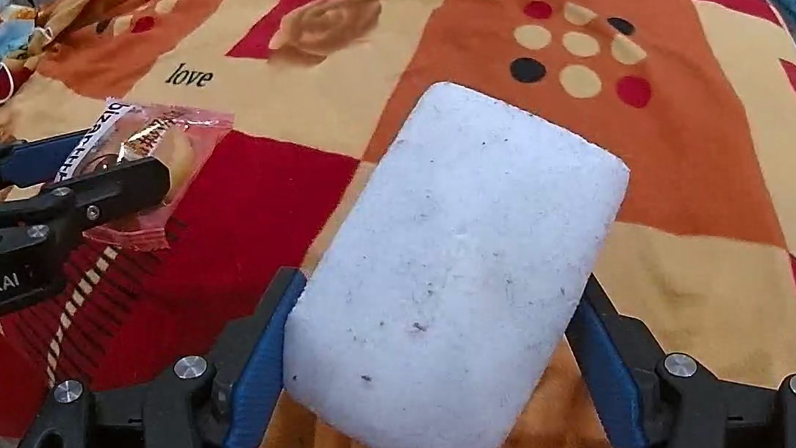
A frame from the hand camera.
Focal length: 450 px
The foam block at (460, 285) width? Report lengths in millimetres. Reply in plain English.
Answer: The real-world width of the foam block at (460, 285) is close to 54 millimetres.
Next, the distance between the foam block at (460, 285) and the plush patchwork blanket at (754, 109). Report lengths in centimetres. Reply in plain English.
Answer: The distance of the foam block at (460, 285) from the plush patchwork blanket at (754, 109) is about 31.0 centimetres.
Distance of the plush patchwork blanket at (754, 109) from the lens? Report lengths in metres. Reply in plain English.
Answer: The plush patchwork blanket at (754, 109) has a depth from the camera of 0.274 metres.
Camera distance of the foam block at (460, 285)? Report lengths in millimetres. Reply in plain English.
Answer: From where the picture was taken, the foam block at (460, 285) is about 88 millimetres away.
